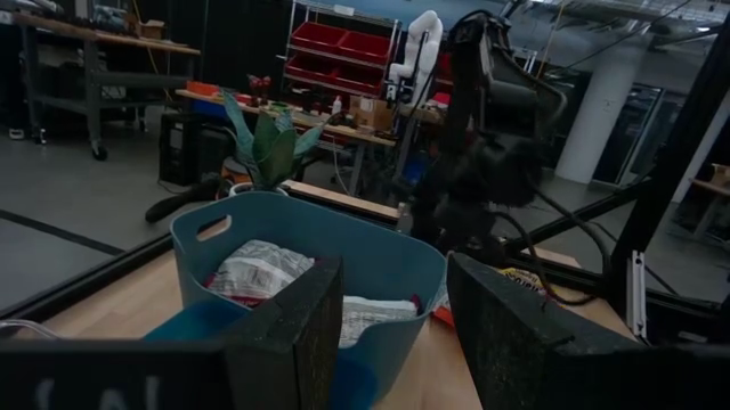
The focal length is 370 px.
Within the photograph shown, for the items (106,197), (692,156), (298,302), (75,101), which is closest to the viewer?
(298,302)

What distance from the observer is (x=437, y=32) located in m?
2.317

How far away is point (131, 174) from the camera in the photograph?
9.254 ft

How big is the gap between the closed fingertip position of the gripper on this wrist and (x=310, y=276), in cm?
3.3

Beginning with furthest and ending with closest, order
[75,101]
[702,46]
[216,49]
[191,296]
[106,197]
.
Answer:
[702,46]
[216,49]
[75,101]
[106,197]
[191,296]

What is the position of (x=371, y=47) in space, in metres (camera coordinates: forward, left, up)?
(3.390, -0.034, 1.485)

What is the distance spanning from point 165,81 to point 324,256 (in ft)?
11.816

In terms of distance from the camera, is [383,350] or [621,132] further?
[621,132]

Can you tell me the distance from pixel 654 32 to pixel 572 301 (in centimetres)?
509.2

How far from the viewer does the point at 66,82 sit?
302.0cm

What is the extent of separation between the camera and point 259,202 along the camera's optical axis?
1.603 ft

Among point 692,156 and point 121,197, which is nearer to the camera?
point 692,156

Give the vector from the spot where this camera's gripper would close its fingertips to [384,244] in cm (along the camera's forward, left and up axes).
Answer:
(35.7, -1.2, -2.6)

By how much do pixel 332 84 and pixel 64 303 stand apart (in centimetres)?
327.4

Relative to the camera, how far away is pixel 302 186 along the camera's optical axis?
87.9 centimetres

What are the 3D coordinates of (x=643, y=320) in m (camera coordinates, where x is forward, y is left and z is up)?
(0.608, -0.460, -0.187)

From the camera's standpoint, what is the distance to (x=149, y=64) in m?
3.441

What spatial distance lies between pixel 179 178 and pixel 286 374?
305.9 cm

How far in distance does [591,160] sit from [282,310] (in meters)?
5.414

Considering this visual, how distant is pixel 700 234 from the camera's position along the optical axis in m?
4.078

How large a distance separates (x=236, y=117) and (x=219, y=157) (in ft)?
7.351

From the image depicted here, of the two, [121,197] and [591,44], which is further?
[591,44]

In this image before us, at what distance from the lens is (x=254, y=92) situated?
9.196 ft

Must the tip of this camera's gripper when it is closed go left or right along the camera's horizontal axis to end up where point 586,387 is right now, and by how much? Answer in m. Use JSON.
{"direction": "right", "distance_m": 0.020}

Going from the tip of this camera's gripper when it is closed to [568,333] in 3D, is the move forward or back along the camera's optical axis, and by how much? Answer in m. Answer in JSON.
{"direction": "back", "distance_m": 0.049}

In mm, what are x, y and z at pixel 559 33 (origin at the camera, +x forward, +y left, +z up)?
(4339, -2276, 2076)

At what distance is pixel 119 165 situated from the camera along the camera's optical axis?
2.932 m
